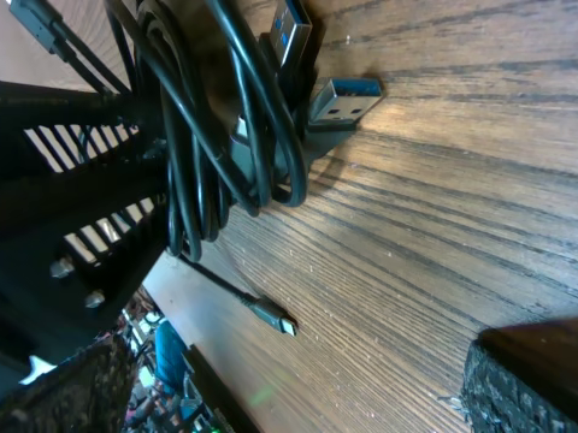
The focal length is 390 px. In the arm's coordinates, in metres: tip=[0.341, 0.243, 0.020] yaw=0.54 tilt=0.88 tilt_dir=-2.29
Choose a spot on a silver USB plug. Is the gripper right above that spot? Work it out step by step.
Silver USB plug: at (292, 24)
Spot straight below the gripper: (394, 289)
Offset right in the image ≈ -0.036 m
Offset up in the image ≈ 0.065 m
Image right, in the arm's axes = (cos(yaw), sin(yaw)) = (cos(0.54), sin(0.54)) = (0.858, 0.514)
Image up, in the arm's axes = (-sin(yaw), cos(yaw)) = (-0.514, 0.858)
Move = offset right × image right + offset up × image up = -0.036 × (0.858, 0.514) + 0.065 × (-0.514, 0.858) = (-0.064, 0.037) m
Target = tip + move = (0.341, 0.243) + (-0.064, 0.037) = (0.277, 0.280) m
Length of the move = √((-0.064)² + 0.037²) = 0.074 m
Lined up (within 0.02 m)? 0.074 ≥ 0.02, so no
